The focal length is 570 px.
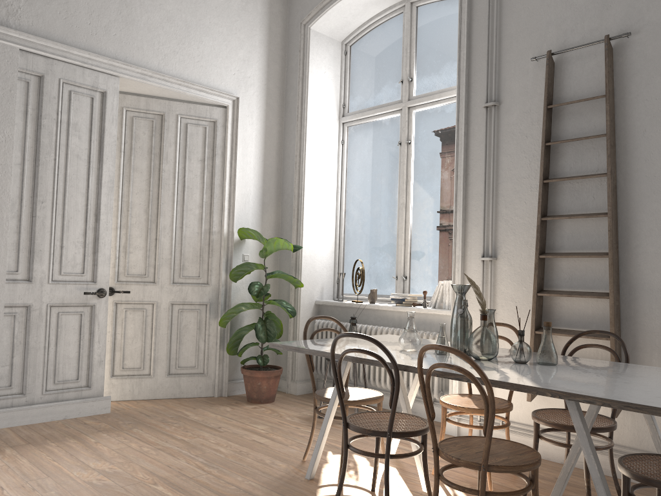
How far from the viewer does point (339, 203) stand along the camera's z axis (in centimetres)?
611

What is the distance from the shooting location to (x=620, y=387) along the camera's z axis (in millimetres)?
2278

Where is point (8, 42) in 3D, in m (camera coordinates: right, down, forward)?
(-2.38, -1.56, 4.24)

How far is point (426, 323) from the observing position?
4975mm

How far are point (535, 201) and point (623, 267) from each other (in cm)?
75

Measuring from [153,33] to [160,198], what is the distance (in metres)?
1.46

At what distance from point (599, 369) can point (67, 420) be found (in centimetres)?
381

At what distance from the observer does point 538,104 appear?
13.3ft

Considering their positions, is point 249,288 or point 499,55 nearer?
point 499,55

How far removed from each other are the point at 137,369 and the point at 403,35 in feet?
13.4

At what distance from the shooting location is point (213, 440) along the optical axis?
13.3 feet

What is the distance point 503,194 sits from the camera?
4.22 meters

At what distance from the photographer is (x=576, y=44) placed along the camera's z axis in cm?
389

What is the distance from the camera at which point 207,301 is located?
18.0 ft

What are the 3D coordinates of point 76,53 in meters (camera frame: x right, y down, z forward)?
(-2.03, -1.59, 4.57)

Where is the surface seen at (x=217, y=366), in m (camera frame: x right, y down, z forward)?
(-1.09, 1.09, 5.48)

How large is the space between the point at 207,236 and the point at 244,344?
3.75 ft

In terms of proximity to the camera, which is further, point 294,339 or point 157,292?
point 294,339

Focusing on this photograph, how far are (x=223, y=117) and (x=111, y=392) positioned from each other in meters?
2.77

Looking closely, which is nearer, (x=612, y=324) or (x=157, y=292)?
(x=612, y=324)

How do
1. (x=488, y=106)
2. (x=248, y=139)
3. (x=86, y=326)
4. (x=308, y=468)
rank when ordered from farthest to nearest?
1. (x=248, y=139)
2. (x=86, y=326)
3. (x=488, y=106)
4. (x=308, y=468)

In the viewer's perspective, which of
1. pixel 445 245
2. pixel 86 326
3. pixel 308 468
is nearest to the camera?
pixel 308 468

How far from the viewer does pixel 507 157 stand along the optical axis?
4.21 metres
